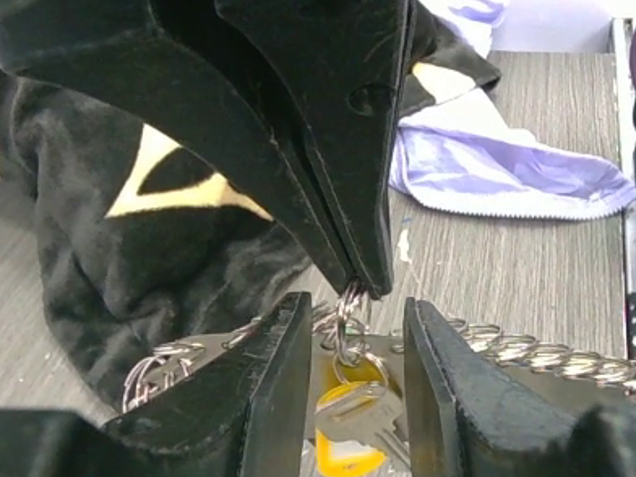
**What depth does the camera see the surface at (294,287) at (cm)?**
45 cm.

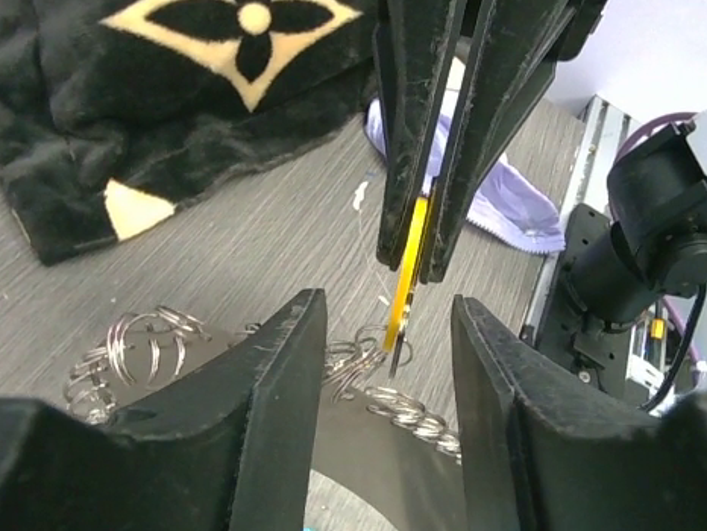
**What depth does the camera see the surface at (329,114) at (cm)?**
47 cm.

